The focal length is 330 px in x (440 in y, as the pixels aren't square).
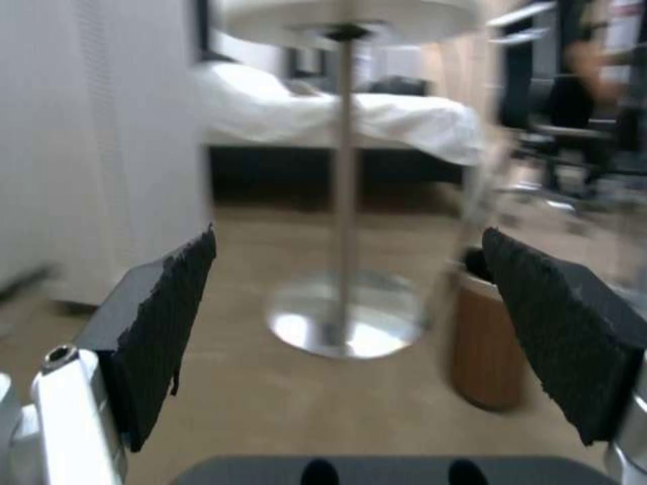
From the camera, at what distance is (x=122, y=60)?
3.237 ft

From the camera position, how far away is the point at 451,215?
6.633 ft

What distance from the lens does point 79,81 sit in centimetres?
89.2

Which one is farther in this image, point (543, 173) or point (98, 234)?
point (543, 173)

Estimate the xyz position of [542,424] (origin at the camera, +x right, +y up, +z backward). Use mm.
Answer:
(488, -310, -724)

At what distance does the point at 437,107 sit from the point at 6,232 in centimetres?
205.2

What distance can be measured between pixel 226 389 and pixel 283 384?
0.492ft

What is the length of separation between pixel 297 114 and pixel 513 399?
1.671 metres

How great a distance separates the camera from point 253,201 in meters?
2.395

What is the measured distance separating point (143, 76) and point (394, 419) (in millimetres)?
1099

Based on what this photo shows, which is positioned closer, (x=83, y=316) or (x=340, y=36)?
(x=340, y=36)

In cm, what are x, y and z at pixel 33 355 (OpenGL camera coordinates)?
(-90.1, -26.7, -99.8)

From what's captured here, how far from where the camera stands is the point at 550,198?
1.992m

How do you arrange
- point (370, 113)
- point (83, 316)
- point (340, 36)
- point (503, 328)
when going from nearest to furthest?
point (503, 328) → point (340, 36) → point (83, 316) → point (370, 113)

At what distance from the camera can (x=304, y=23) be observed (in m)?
0.823

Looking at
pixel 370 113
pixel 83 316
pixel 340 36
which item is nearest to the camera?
pixel 340 36

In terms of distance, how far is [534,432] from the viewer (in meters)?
0.706

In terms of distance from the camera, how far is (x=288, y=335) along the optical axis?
3.368 feet

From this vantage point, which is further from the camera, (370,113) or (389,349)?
(370,113)

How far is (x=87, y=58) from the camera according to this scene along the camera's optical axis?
878 mm

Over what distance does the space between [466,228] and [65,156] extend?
1.782 metres

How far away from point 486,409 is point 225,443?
0.611 m

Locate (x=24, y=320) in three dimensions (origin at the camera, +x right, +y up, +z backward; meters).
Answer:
(-1.079, -0.216, -1.161)
